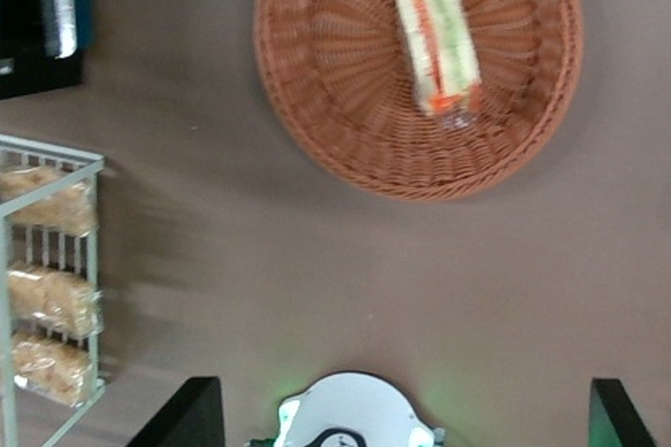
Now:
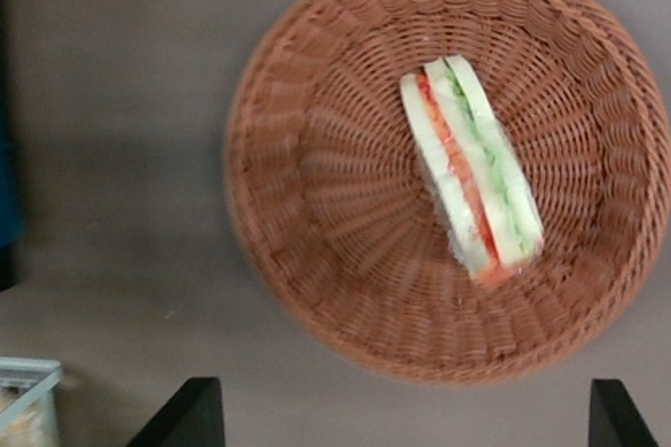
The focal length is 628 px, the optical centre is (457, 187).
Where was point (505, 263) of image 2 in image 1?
[446, 95]
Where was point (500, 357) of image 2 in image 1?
[440, 183]
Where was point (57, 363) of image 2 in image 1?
[101, 156]
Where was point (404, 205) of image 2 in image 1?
[384, 62]
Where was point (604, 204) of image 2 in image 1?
[532, 82]
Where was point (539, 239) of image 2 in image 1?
[475, 86]
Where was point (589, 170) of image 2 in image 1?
[525, 54]
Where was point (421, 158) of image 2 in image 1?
[400, 23]
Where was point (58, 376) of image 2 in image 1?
[101, 165]
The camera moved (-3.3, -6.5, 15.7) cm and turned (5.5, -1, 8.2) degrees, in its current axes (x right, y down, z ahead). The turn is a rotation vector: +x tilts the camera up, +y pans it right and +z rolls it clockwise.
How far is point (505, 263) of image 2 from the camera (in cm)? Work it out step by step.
Match in image 1: (446, 95)
Lens distortion: small
Without the rotation = (446, 95) rotated by (-5.5, 1, -8.2) degrees = (448, 157)
Shift in y = 157 - 263 = -106 px
Pixels from centre = 157 - 187 = -30 px
Depth = (focal length × move down - pixels from centre × move ahead) / shift = (628 × (-6.5) - (-30) × 15.7) / (-106) = (-4082 - (-471)) / (-106) = -3611 / (-106) = 34.1 cm
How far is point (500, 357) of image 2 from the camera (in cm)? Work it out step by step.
Match in image 1: (440, 183)
Lens distortion: small
Without the rotation = (440, 183) rotated by (-5.5, 1, -8.2) degrees = (455, 245)
Shift in y = 245 - 357 = -112 px
Pixels from centre = 245 - 187 = 58 px
Depth = (focal length × move down - pixels from centre × move ahead) / shift = (628 × (-6.5) - 58 × 15.7) / (-112) = (-4082 - 910.6) / (-112) = -4992.6 / (-112) = 44.6 cm
